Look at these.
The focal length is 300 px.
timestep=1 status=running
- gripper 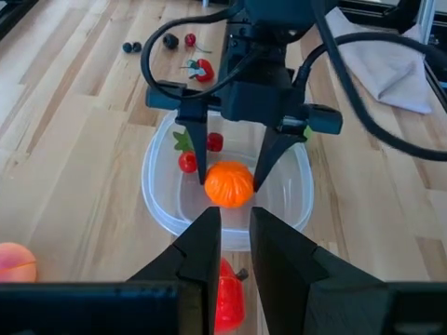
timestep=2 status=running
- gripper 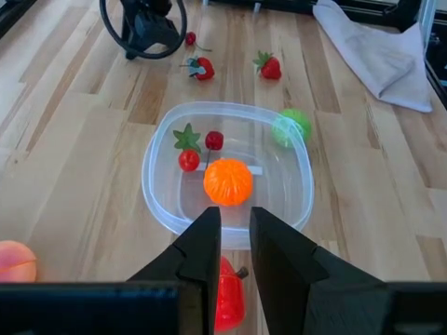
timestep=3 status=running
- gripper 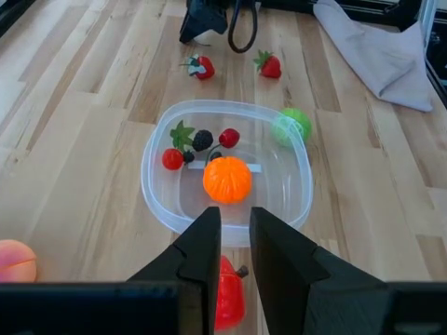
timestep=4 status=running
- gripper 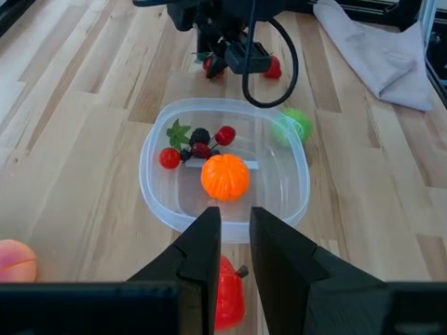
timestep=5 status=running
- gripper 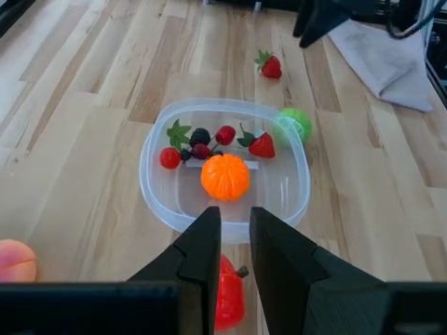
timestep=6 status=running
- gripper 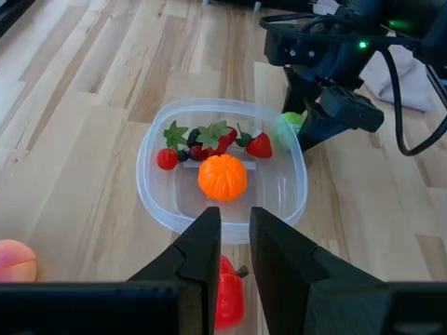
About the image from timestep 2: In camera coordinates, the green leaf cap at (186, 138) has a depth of 37 centimeters.
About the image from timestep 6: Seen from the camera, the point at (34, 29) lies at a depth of 49 centimeters.
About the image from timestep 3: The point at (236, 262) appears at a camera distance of 30 centimeters.
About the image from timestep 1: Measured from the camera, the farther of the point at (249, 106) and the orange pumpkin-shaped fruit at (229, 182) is the orange pumpkin-shaped fruit at (229, 182).
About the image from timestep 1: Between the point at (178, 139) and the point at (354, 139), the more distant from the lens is the point at (354, 139).
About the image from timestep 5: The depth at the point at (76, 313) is 3 centimeters.
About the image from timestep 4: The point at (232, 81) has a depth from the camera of 46 centimeters.
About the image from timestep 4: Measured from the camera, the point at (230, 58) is 36 centimeters away.
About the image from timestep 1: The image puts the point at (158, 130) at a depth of 37 centimeters.
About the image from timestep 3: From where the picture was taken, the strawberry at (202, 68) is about 44 centimeters away.
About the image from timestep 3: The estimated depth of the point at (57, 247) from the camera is 28 centimeters.
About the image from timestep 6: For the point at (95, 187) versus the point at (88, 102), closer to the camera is the point at (95, 187).
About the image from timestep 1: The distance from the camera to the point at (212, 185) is 30 centimeters.
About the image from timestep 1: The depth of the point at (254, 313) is 27 centimeters.
